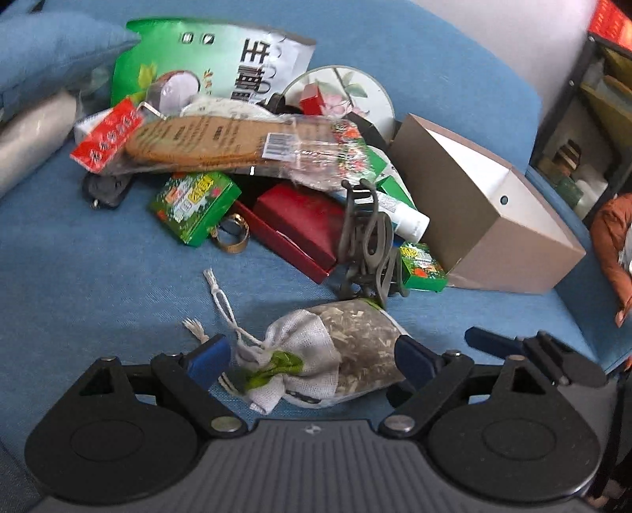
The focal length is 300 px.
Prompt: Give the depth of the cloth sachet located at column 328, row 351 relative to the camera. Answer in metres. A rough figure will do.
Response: 0.16 m

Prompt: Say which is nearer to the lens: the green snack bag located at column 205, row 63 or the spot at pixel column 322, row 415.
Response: the spot at pixel column 322, row 415

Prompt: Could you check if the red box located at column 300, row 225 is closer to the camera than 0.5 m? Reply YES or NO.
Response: YES

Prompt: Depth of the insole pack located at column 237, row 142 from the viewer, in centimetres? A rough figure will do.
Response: 21 cm

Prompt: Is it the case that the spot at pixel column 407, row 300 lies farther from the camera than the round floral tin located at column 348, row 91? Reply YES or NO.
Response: NO

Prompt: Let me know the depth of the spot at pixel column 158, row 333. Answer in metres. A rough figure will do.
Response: 0.17 m

